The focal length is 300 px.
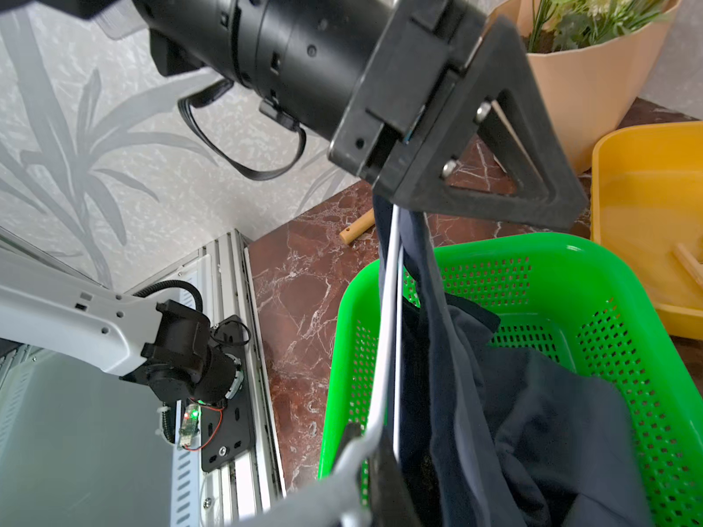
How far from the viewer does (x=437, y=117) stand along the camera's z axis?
103 mm

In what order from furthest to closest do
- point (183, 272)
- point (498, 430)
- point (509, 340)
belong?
1. point (183, 272)
2. point (509, 340)
3. point (498, 430)

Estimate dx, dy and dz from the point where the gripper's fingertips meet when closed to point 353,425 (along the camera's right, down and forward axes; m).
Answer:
(-0.003, -0.004, -0.001)

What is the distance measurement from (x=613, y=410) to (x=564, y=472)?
59 mm

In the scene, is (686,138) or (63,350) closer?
(63,350)

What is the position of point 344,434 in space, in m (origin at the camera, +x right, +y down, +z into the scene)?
(-0.002, 0.047, 0.087)

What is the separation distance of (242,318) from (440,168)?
45.7 cm

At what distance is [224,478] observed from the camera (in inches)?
14.18

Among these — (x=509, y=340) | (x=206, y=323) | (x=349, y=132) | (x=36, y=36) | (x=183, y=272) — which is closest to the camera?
(x=349, y=132)

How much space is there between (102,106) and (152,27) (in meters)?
0.439

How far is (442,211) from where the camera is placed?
0.116m

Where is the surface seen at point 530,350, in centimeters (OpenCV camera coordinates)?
(18.9, 8.5, 30.3)

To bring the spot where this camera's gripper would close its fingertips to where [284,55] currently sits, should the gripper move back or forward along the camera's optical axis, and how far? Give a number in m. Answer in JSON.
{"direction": "forward", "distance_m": 0.021}

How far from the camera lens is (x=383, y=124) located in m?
0.098

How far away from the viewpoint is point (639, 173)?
379mm

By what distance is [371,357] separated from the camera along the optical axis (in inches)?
12.89

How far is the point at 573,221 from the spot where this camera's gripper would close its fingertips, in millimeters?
119

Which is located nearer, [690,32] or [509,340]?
[509,340]

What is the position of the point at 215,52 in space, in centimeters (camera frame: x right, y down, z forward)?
(-5.6, -8.1, 12.6)

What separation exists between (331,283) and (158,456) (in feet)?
1.050

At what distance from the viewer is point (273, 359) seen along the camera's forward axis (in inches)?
17.09

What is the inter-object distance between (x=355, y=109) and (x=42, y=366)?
0.833 meters

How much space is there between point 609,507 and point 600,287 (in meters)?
0.157

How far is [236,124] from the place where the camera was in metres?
0.524

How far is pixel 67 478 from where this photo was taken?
44.2 centimetres

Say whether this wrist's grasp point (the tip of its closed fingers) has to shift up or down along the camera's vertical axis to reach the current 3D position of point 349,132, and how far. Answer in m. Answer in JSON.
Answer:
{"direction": "up", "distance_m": 0.091}
